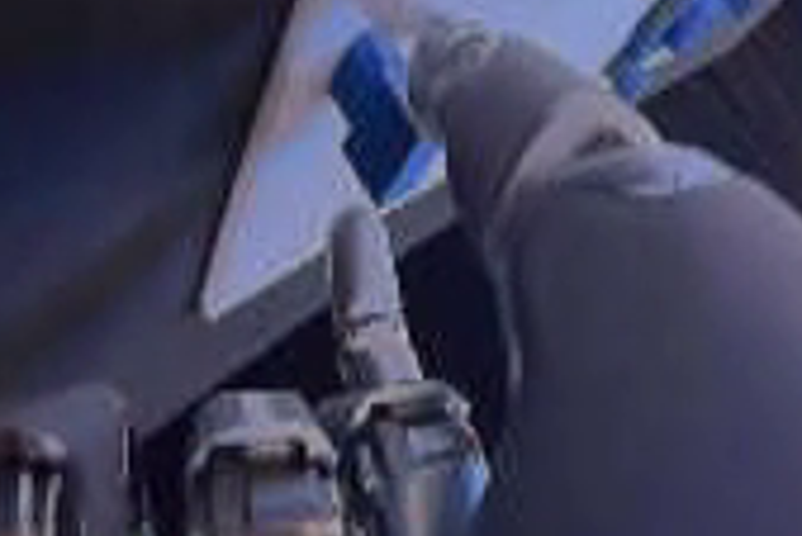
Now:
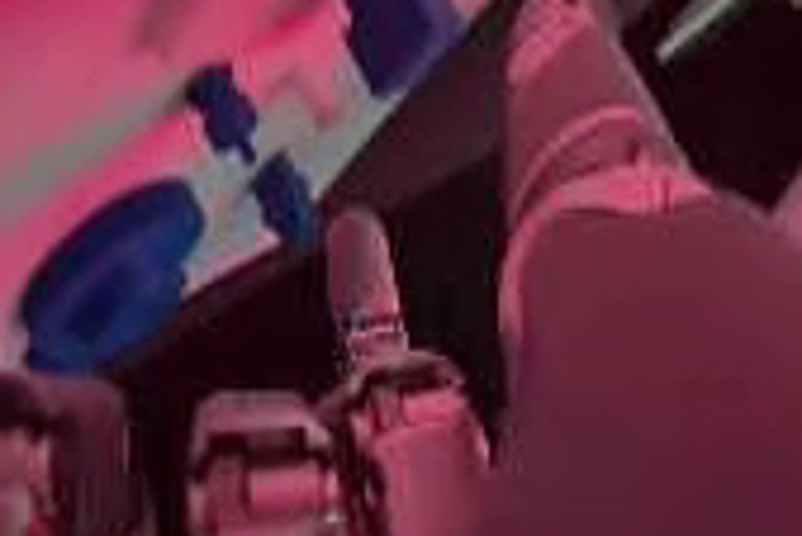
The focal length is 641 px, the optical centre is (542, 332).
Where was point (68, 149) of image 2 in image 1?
out of view
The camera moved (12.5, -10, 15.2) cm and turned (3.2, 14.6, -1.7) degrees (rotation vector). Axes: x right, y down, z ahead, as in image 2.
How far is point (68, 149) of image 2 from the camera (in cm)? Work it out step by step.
Match in image 1: out of view, so can't triangulate
Depth by eye ≈ 11.5 cm
